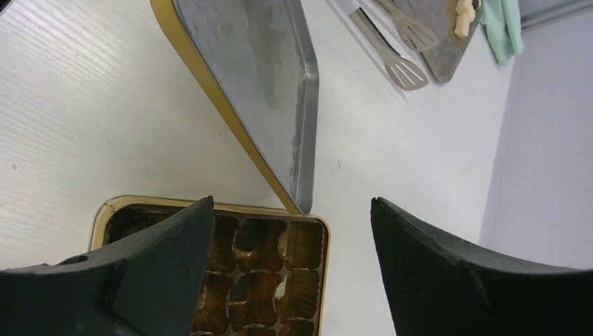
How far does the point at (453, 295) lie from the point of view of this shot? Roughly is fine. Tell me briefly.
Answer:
The point at (453, 295) sits about 71 millimeters away.
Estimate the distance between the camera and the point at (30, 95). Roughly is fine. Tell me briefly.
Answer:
199 millimeters, roughly.
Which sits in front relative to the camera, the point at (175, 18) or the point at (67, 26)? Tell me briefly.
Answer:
The point at (175, 18), by the look of it.
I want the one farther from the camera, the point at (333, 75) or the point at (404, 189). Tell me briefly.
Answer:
Farther: the point at (404, 189)
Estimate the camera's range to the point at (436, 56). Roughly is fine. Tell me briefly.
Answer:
Roughly 492 millimeters.
